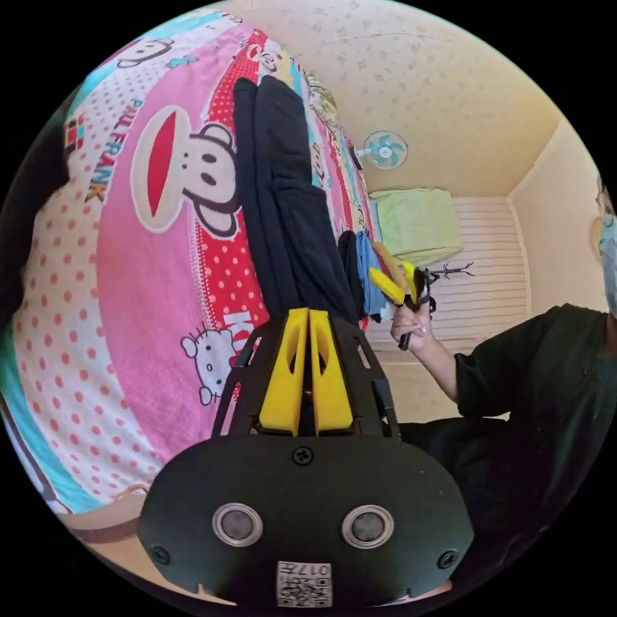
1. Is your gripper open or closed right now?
My gripper is closed, or very nearly so.
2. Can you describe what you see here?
A bed with a colorful cartoon-print sheet has folded dark clothing on it, while a person in dark clothes beside it holds up a second yellow-fingered gripper, with a fan and a green cloth in the background.
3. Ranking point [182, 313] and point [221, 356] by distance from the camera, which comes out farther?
point [221, 356]
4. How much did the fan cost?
I can't tell from the photo.
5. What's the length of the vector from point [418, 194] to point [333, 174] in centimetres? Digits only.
191
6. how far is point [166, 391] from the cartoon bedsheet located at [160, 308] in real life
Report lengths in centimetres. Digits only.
7
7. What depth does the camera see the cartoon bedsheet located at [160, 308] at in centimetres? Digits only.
12
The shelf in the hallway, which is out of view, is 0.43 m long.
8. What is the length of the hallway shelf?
0.43 m
